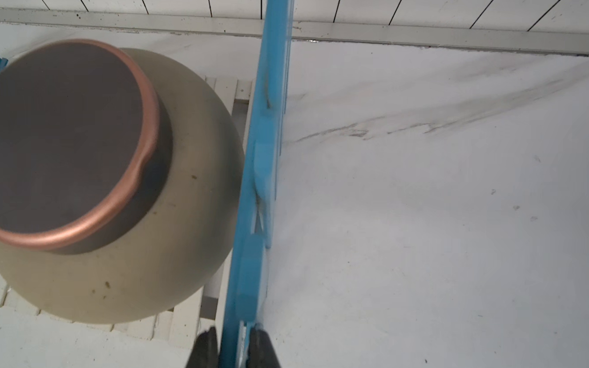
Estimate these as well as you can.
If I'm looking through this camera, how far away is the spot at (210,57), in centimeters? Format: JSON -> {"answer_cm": 29.0}
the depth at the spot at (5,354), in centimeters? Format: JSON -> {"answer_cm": 19.7}
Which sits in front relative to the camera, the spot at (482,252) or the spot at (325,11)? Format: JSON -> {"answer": "spot at (482,252)"}
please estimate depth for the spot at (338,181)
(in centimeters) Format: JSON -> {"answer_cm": 26.5}
